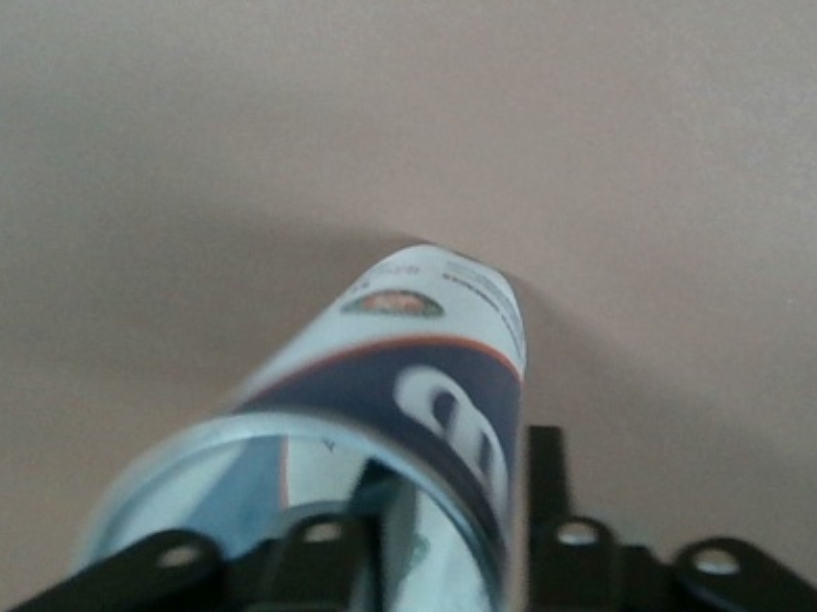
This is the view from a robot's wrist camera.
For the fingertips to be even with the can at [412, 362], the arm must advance 0.7 in.
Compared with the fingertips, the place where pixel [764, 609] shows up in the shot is lower.
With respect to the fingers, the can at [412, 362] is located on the left.
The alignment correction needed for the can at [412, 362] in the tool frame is 0.5 in to the left and 1.0 in up.
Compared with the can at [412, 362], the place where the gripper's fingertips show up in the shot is lower.
